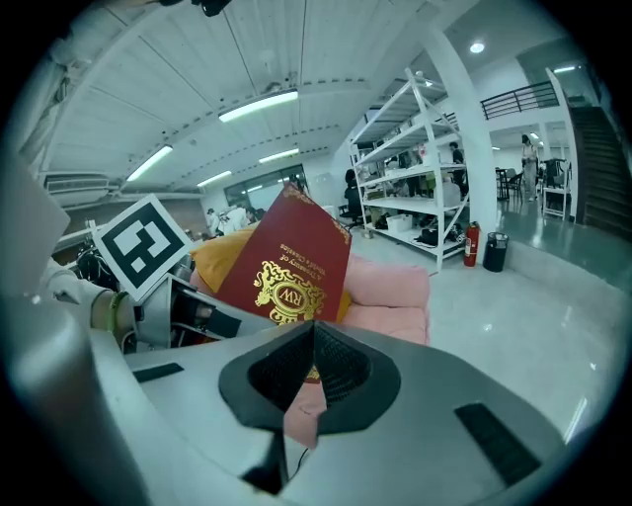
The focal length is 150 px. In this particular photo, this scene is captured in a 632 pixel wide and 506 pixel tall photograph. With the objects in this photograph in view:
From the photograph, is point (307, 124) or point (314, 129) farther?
point (314, 129)

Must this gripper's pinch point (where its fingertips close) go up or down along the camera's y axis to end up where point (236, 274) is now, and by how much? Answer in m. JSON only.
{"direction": "up", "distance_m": 0.028}

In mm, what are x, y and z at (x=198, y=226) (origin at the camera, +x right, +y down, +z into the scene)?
(-4234, -876, 4605)

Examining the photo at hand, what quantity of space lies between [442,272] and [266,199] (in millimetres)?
5020

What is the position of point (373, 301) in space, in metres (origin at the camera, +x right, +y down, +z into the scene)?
(0.228, 0.199, 0.543)

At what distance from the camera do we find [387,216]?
2277 millimetres

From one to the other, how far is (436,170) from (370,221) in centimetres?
210.6

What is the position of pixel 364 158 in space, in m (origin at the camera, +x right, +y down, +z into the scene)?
(0.795, -1.478, 2.106)

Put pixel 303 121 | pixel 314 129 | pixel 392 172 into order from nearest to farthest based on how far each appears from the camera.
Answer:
1. pixel 392 172
2. pixel 303 121
3. pixel 314 129

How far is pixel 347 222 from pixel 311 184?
2081mm

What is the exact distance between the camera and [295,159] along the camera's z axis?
4.600 metres

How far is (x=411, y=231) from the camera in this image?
1.859m

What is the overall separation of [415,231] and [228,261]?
84.92 inches

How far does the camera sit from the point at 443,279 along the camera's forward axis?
3.713ft

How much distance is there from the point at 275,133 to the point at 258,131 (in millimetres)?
460

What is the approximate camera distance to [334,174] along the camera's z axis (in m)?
4.966

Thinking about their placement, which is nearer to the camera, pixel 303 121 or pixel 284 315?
pixel 284 315

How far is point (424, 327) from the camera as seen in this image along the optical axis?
40.4cm

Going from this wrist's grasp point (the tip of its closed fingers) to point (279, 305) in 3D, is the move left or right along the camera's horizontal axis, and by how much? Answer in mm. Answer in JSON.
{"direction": "left", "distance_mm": 34}

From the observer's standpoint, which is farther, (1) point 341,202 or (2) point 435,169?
(1) point 341,202

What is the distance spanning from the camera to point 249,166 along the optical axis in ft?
14.532

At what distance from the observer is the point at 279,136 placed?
3.252m

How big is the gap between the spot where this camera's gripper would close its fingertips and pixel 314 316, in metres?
0.087

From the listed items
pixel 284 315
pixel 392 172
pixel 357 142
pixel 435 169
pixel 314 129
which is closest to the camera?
pixel 284 315

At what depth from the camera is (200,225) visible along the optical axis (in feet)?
15.465

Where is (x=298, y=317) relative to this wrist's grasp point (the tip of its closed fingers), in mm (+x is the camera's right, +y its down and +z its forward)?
(-13, 29, 66)

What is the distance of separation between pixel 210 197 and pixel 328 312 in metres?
6.170
